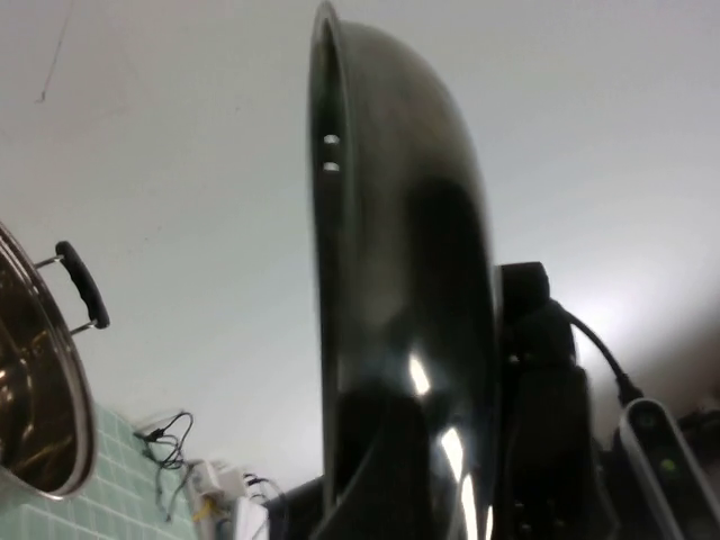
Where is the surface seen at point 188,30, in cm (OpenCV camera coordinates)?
(-12.3, -18.2, 50.2)

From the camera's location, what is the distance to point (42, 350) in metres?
0.50

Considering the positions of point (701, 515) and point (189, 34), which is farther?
point (189, 34)

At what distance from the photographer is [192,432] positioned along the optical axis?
100.3cm

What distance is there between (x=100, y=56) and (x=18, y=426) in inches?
10.64

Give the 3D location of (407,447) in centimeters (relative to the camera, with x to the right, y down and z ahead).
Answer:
(0.7, 2.3, 9.3)

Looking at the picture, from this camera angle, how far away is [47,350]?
1.647 feet

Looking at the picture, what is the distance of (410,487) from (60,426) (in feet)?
1.50

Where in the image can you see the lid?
(383, 282)

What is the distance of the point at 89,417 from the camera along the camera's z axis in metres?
0.49

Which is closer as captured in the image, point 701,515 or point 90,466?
point 701,515

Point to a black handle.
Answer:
(84, 287)

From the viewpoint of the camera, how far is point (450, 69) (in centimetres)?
61.9

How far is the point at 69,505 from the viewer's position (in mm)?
743

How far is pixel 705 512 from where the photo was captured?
0.26 metres

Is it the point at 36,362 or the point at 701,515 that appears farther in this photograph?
the point at 36,362

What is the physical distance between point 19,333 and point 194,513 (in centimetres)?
73.2

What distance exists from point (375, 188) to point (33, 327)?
414mm

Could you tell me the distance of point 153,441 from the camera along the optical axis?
103.6cm
